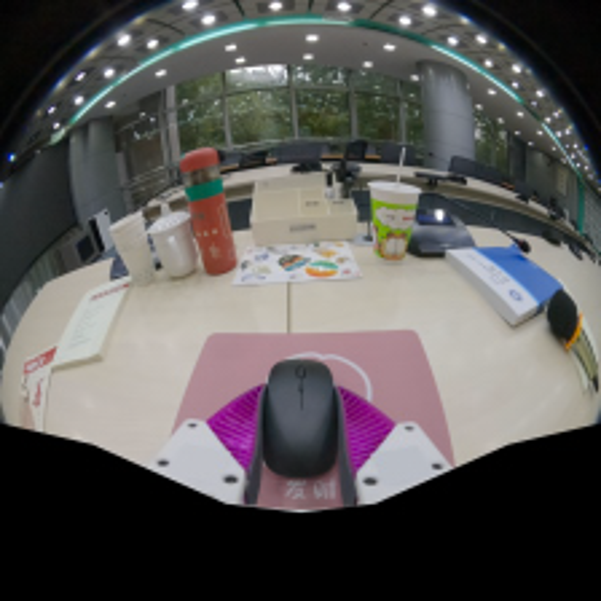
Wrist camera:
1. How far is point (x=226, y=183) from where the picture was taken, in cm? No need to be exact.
141
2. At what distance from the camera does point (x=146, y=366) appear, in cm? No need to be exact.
24
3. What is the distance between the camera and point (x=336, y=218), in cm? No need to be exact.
45
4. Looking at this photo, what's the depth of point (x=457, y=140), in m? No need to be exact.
2.38
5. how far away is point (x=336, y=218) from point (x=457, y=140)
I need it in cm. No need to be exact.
391
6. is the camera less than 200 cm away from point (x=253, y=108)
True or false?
false
